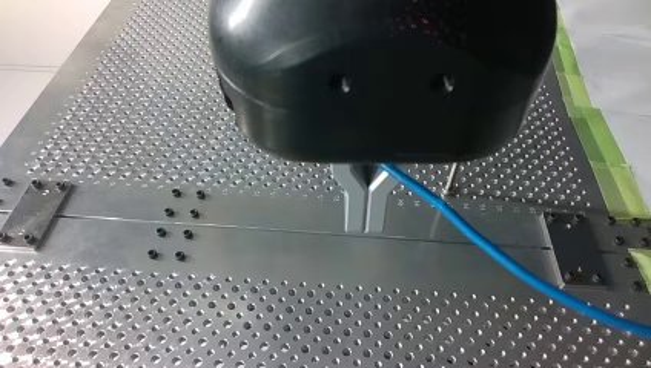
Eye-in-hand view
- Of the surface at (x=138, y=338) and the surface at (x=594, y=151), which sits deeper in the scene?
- the surface at (x=594, y=151)
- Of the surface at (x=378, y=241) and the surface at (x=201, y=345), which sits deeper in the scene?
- the surface at (x=378, y=241)
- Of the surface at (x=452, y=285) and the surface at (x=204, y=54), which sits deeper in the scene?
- the surface at (x=204, y=54)
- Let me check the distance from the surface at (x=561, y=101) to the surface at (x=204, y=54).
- 57.0 cm
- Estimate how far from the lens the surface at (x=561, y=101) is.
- 71.0 cm
